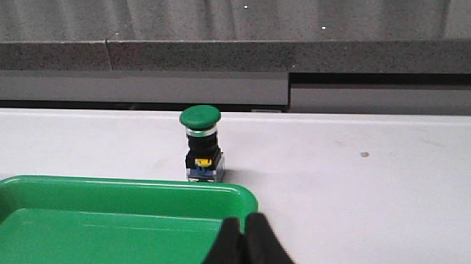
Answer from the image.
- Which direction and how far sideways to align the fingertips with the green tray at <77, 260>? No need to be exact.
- left 13cm
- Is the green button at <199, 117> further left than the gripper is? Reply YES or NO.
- YES
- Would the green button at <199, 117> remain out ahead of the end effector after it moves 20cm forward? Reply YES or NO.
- YES
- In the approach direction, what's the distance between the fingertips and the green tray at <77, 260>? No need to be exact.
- around 19cm
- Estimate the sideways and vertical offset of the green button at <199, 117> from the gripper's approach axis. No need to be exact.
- left 4cm and down 5cm
